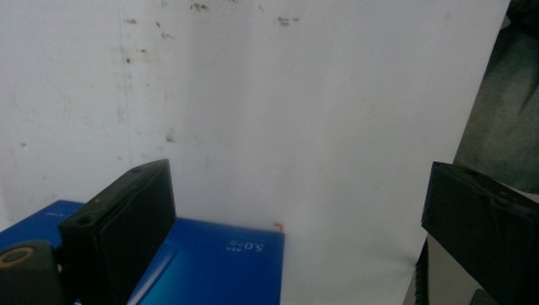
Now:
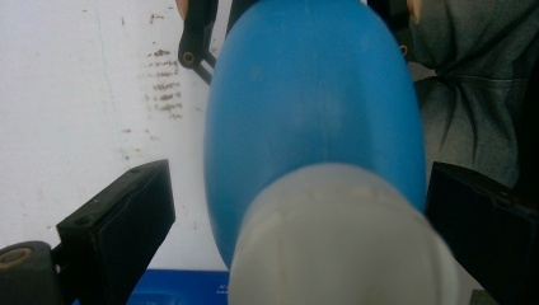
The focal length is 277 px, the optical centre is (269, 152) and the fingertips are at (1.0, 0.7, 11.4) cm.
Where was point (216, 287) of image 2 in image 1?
[226, 243]
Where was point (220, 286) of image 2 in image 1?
[230, 242]
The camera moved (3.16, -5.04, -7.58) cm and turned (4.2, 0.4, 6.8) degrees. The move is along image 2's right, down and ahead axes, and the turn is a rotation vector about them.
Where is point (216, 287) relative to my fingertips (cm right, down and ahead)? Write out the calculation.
Same point in image 1: (226, 243)
Lens distortion: small
Corrected for the turn = (226, 243) rotated by (-4.2, -0.4, -6.8) degrees = (235, 271)
Parallax in x = 235 - 216 = 19 px
Pixels from centre = 235 - 269 = -34 px
Depth = (focal length * move right - pixels from centre * move ahead) / parallax = (277 * 3.16 - (-34) * (-7.58)) / 19 = (875.32 - 257.72) / 19 = 617.6 / 19 = 32.5 cm
Right of the camera: about -6.3 cm
Down from the camera: about 16.0 cm
Offset = (right, down, depth) - fingertips = (-6.3, 16.0, 32.5) - (1.0, 0.7, 11.4) = (-7.3, 15.3, 21.1) cm
Is that point where the fingertips would close? no
